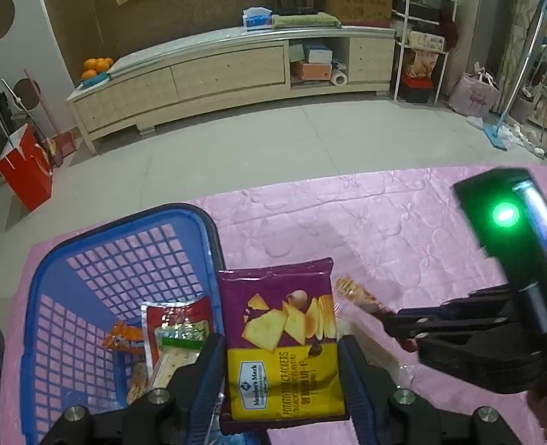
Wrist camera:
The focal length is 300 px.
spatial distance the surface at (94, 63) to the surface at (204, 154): 32.3 in
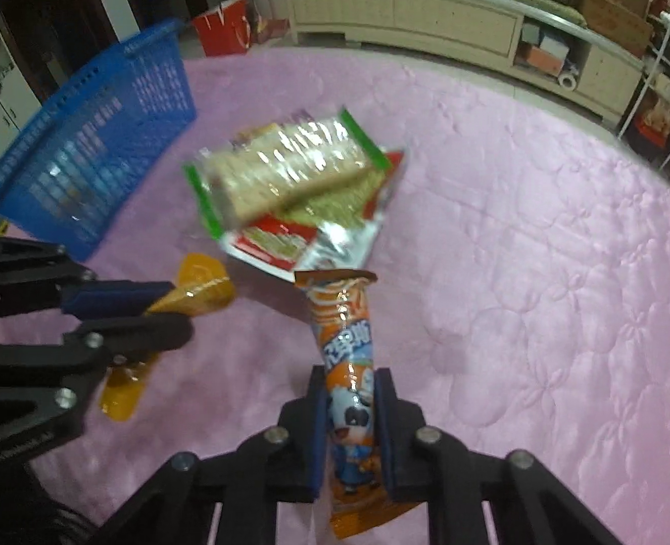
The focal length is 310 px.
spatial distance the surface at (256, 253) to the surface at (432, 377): 4.9 in
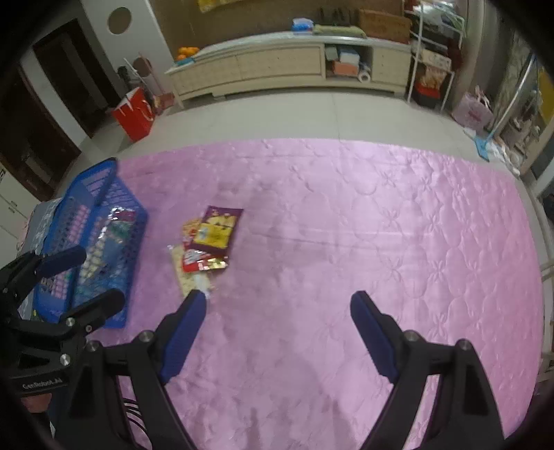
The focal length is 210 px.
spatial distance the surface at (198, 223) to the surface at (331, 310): 8.5 in
